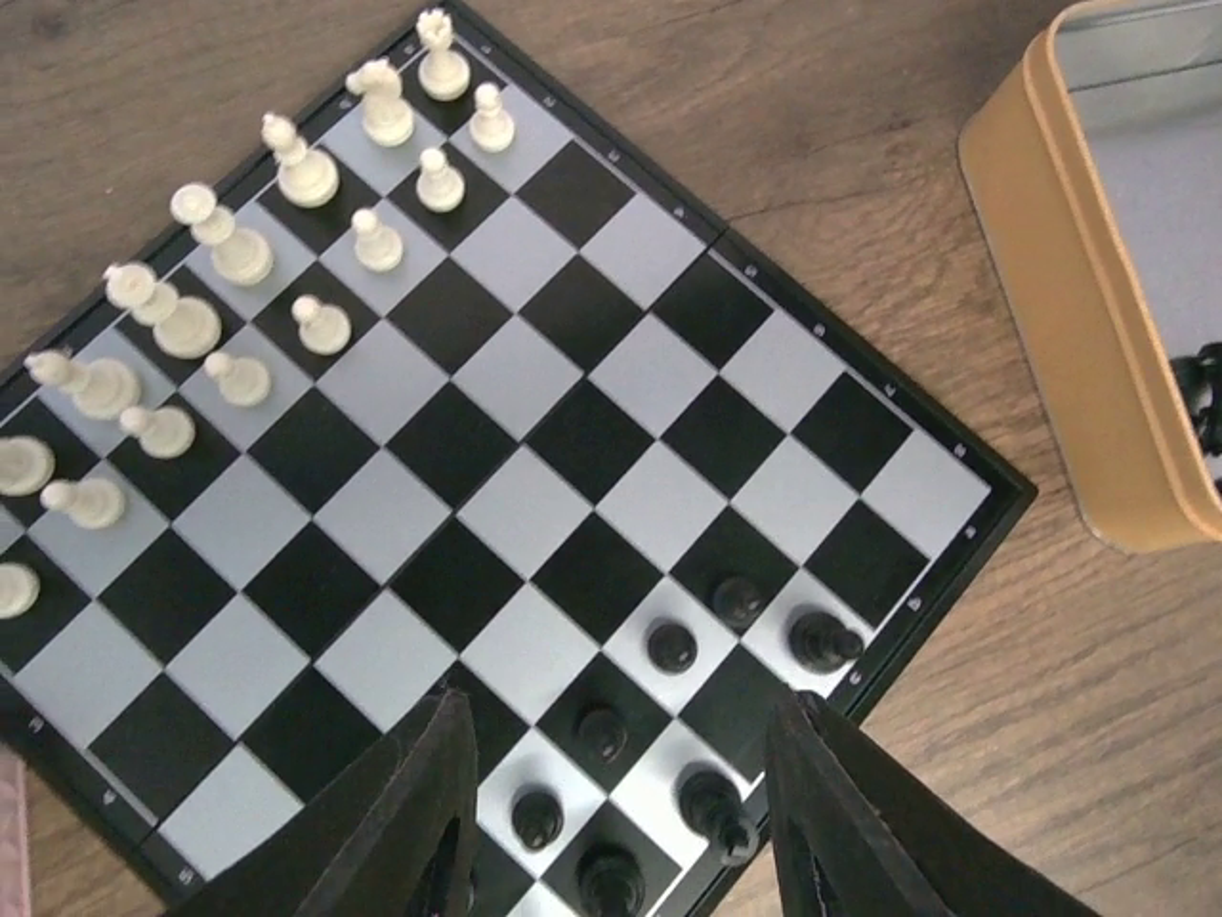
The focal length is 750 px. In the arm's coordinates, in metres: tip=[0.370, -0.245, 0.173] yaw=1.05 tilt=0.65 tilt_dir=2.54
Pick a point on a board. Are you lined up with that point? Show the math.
Board: at (587, 411)
Spot straight below the gripper: (596, 670)
Gap right in the picture ~ -0.003 m
Gap up in the picture ~ 0.084 m
Picture right, in the arm's axes = (cos(yaw), sin(yaw)) = (cos(1.05), sin(1.05)) = (0.498, 0.867)
Picture up, in the arm's axes = (-sin(yaw), cos(yaw)) = (-0.867, 0.498)
Move = gap right * picture right + gap up * picture up = -0.003 * (0.498, 0.867) + 0.084 * (-0.867, 0.498) = (-0.074, 0.039) m
Goal = tip + move = (0.370, -0.245) + (-0.074, 0.039) = (0.296, -0.206) m
Length of the move = sqrt((-0.074)**2 + 0.039**2) = 0.084 m
Lined up (within 0.02 m)? 0.084 >= 0.02, so no
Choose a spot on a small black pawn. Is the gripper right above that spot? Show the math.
Small black pawn: at (673, 644)
Spot straight below the gripper: (596, 670)
Gap right in the picture ~ 0.023 m
Gap up in the picture ~ 0.008 m
Picture right, in the arm's axes = (cos(yaw), sin(yaw)) = (cos(1.05), sin(1.05)) = (0.498, 0.867)
Picture up, in the arm's axes = (-sin(yaw), cos(yaw)) = (-0.867, 0.498)
Move = gap right * picture right + gap up * picture up = 0.023 * (0.498, 0.867) + 0.008 * (-0.867, 0.498) = (0.005, 0.024) m
Goal = tip + move = (0.370, -0.245) + (0.005, 0.024) = (0.375, -0.221) m
Length of the move = sqrt(0.005**2 + 0.024**2) = 0.025 m
Lined up (within 0.02 m)? 0.025 >= 0.02, so no
